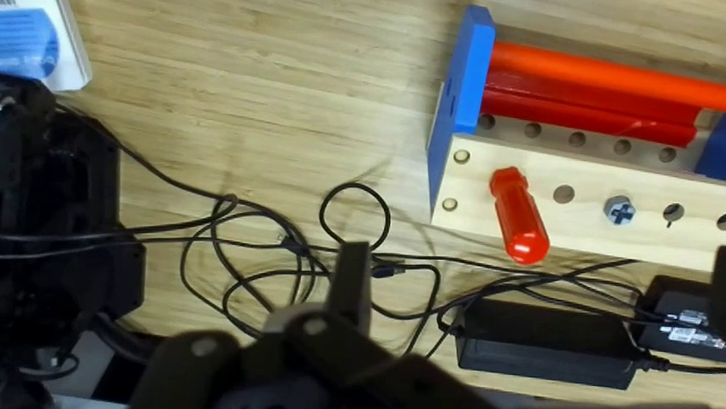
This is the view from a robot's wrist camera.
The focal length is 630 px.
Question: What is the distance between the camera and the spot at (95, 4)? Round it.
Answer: 50 centimeters

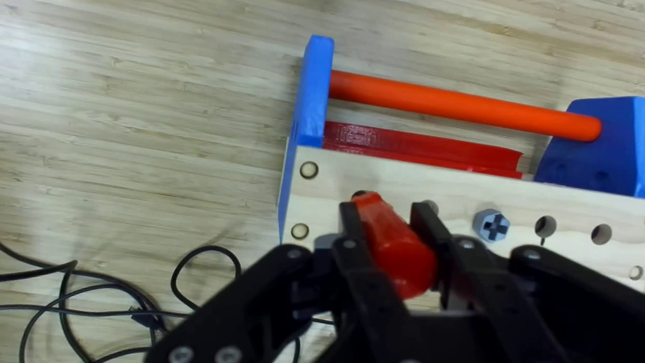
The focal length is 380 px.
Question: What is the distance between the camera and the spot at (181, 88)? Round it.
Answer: 32 centimeters

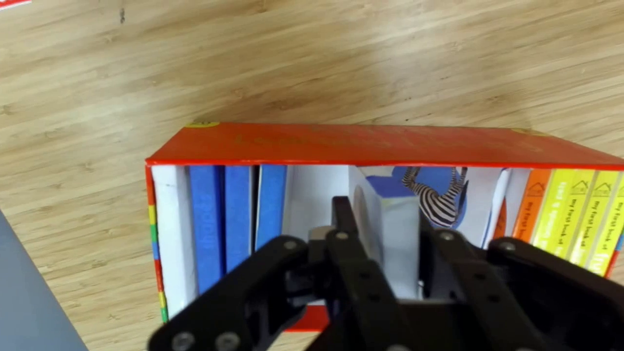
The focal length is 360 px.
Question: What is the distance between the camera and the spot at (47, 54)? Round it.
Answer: 24 centimeters

